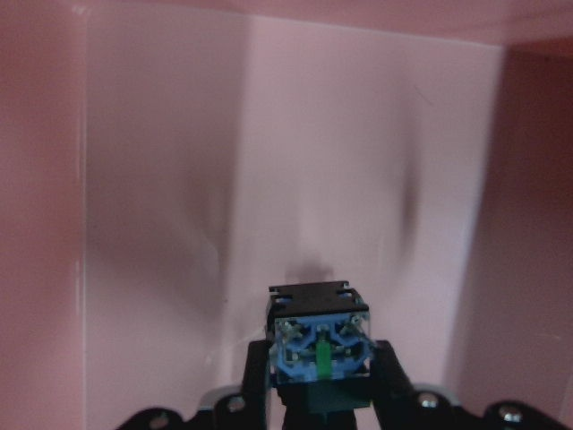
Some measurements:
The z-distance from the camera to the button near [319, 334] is 14.2 centimeters.
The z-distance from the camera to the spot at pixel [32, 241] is 14.5 centimeters.
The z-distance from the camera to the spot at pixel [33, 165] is 14.1 centimeters.
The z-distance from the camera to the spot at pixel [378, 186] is 16.5 centimeters.
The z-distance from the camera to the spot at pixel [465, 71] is 15.8 centimeters.
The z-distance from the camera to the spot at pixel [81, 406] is 18.0 centimeters.
